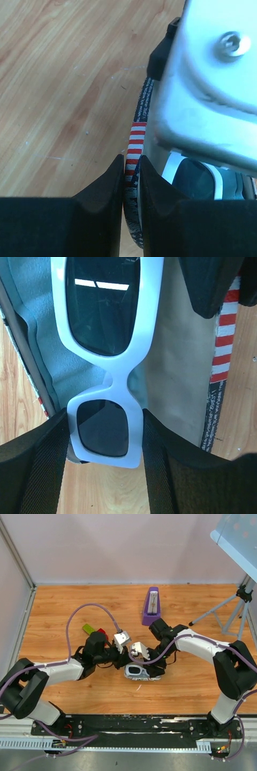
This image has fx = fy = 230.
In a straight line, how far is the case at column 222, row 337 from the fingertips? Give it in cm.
9.0
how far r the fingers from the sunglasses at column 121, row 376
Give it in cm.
4.6
